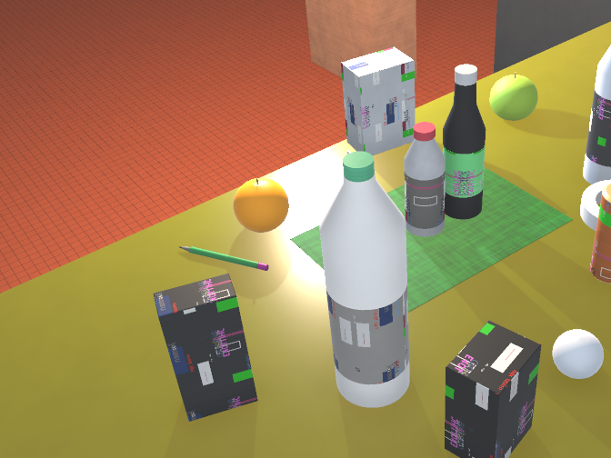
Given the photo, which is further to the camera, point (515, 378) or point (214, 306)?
point (214, 306)

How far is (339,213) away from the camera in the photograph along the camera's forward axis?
2.507 ft

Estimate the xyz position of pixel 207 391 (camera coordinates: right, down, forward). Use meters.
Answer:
(-0.111, 0.184, 0.892)

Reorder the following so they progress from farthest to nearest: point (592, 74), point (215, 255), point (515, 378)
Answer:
point (592, 74) > point (215, 255) > point (515, 378)

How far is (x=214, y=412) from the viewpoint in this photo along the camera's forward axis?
914 millimetres

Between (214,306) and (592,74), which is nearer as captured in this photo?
(214,306)

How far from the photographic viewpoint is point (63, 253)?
267.5 cm

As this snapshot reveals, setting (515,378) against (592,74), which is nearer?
(515,378)

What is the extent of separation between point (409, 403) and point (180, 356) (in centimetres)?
26.8

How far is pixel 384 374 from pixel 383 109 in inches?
21.72

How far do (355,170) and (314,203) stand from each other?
1.636 ft

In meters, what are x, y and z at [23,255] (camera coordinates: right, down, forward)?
(-0.958, 0.091, 2.689)

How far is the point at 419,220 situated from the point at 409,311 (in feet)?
0.528

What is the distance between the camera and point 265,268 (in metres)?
1.109

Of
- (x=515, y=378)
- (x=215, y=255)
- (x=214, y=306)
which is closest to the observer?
(x=515, y=378)

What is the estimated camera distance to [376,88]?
125.7 cm

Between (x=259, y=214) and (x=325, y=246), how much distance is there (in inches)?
14.31

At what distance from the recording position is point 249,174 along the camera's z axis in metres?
2.954

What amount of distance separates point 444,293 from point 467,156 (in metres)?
0.200

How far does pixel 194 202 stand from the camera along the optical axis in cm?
284.6

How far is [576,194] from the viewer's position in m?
1.186

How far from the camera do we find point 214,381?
34.87 inches

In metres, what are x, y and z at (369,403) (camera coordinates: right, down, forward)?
(0.074, 0.200, 0.896)
